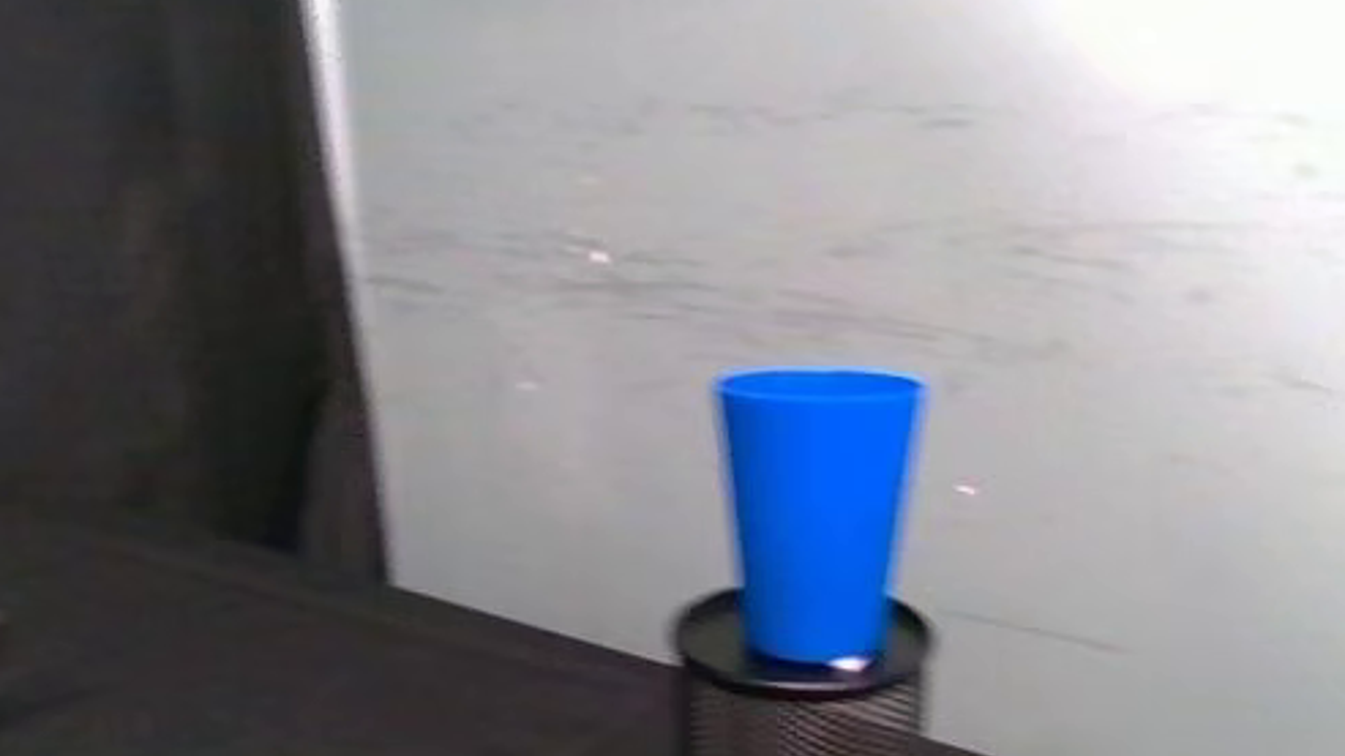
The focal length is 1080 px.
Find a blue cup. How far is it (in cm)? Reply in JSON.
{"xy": [817, 440], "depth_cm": 30.1}
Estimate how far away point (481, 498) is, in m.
1.02
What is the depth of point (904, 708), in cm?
32.4
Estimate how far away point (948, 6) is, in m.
0.67
